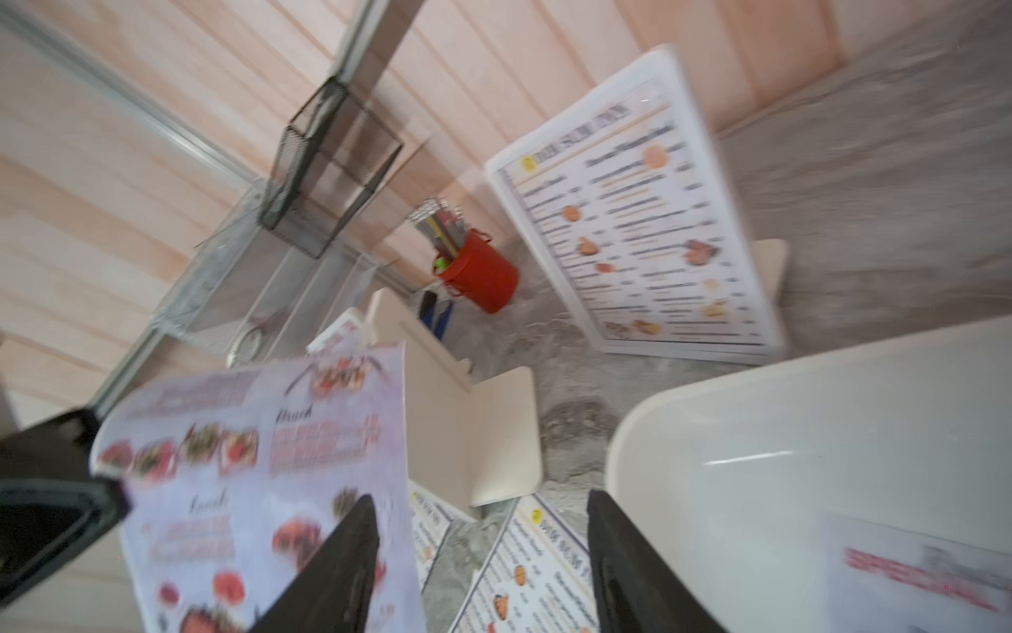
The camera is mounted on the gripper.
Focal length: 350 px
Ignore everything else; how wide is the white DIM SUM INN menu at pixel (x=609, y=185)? around 165 mm
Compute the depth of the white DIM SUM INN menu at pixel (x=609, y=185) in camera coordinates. around 254 mm
